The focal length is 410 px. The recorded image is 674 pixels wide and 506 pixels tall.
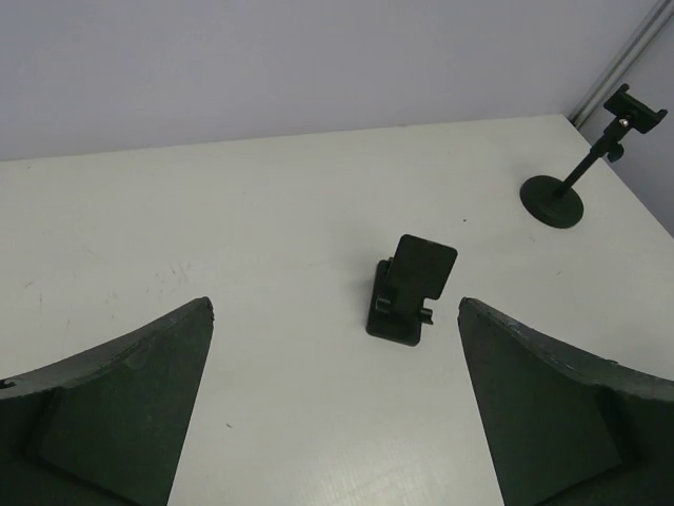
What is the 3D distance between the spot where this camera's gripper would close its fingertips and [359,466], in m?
0.348

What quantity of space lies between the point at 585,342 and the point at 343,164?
443 millimetres

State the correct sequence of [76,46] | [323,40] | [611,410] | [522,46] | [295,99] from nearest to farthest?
[611,410] < [76,46] < [323,40] < [295,99] < [522,46]

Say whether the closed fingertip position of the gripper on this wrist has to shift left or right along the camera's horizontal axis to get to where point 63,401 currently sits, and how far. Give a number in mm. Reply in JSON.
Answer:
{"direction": "left", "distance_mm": 46}

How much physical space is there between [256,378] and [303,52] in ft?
1.461

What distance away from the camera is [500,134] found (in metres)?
0.811

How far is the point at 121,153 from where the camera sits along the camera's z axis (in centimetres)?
60.5

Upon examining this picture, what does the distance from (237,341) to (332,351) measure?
0.369ft

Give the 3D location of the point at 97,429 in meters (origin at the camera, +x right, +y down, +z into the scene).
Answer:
(-0.047, 0.033, 0.080)

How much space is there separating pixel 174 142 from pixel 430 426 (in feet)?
1.777

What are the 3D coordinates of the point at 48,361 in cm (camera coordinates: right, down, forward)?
(-30.7, 10.7, 43.1)

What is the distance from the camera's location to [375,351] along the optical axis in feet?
1.668

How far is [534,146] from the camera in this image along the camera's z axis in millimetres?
811

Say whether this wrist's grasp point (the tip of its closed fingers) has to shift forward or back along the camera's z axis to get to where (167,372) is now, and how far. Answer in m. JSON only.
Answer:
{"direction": "back", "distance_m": 0.038}

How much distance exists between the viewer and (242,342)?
1.583 ft

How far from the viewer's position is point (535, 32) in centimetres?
68.8

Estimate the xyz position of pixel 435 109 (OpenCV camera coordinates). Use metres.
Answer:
(0.177, -0.278, 0.761)

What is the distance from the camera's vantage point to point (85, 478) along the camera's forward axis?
0.076 m

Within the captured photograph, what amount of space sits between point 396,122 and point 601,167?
0.426m

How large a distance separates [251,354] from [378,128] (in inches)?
18.71

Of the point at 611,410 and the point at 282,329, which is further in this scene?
the point at 282,329

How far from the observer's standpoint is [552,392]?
8.5cm

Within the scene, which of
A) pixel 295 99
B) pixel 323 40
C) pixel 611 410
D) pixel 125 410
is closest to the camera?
pixel 611 410

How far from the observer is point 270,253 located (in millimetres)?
557

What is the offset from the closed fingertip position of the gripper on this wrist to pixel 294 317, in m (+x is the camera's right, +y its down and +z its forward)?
(-0.055, 0.055, 0.363)

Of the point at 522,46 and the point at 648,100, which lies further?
the point at 648,100

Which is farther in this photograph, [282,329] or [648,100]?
[648,100]
